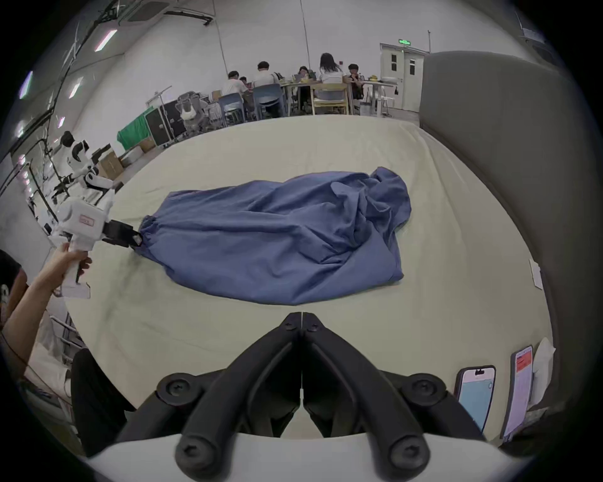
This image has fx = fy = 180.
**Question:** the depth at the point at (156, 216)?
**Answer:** 42.5 cm from the camera.

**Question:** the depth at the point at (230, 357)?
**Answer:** 18.9 cm from the camera.

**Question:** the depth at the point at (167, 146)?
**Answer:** 400.2 cm from the camera.

